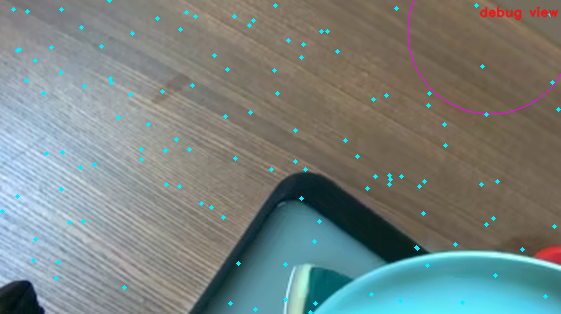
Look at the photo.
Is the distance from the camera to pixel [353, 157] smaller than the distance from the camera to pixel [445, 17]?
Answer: Yes
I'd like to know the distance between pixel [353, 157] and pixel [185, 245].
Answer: Approx. 13.9 cm
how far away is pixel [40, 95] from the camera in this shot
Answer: Approx. 36.7 cm
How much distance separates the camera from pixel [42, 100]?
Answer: Approx. 36.6 cm
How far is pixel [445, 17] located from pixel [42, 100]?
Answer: Approx. 34.3 cm
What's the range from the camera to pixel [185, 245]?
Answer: Approx. 35.6 cm
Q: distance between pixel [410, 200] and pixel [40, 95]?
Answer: Approx. 27.1 cm
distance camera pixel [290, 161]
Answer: Approx. 39.4 cm
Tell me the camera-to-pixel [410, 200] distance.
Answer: Approx. 40.7 cm
